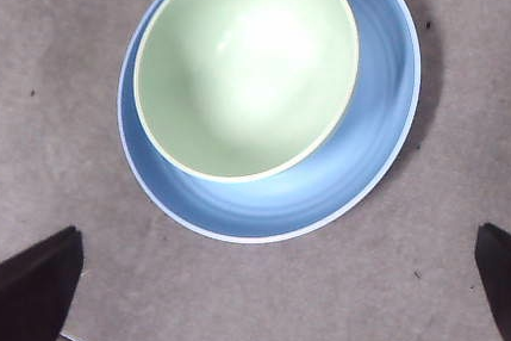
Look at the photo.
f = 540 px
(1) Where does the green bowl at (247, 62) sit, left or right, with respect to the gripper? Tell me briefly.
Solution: To bring the tool in line with the green bowl at (247, 62), nudge it left.
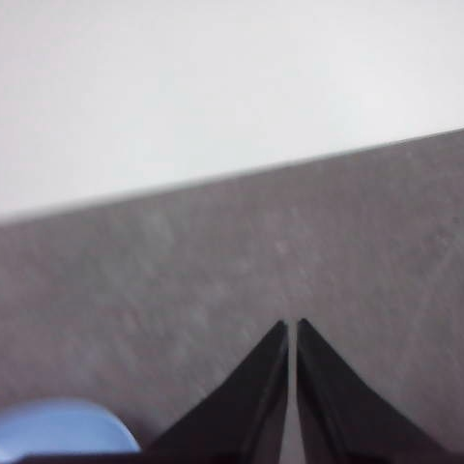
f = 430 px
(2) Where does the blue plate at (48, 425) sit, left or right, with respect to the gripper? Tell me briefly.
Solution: To bring the tool in line with the blue plate at (48, 425), nudge it left.
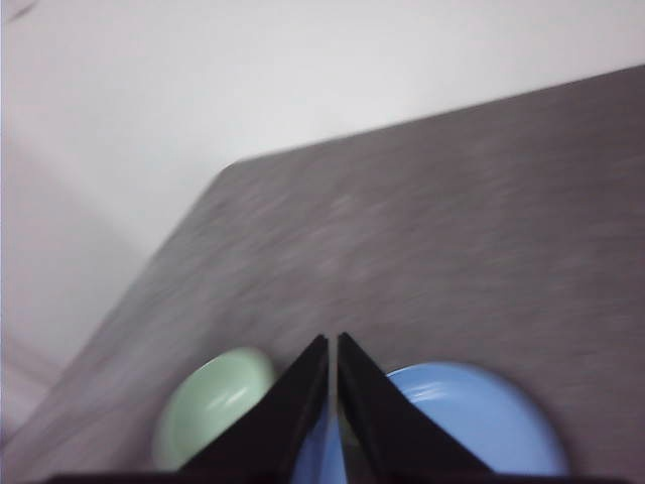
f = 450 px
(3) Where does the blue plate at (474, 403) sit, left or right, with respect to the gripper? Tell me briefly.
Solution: To bring the tool in line with the blue plate at (474, 403), nudge it right.
